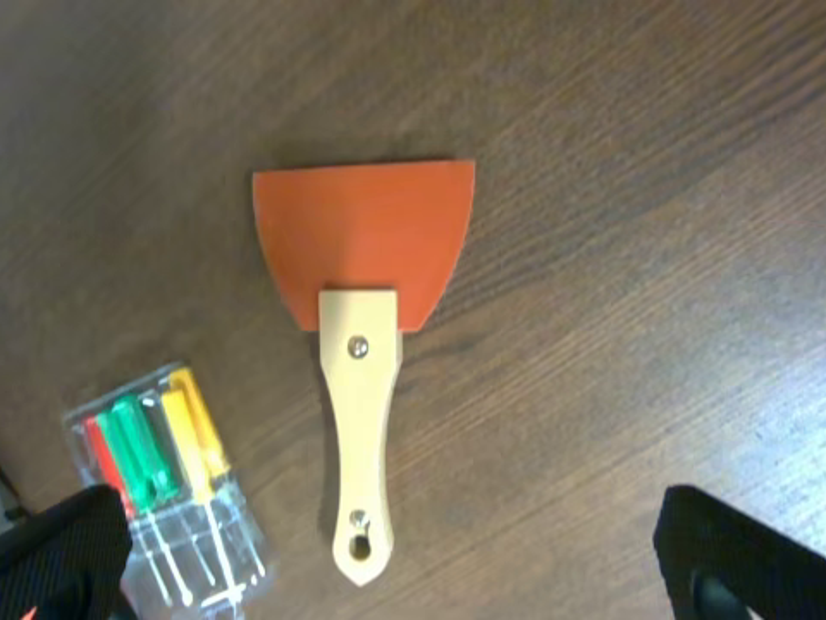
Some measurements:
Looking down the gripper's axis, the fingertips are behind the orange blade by 6 in.
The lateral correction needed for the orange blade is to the left.
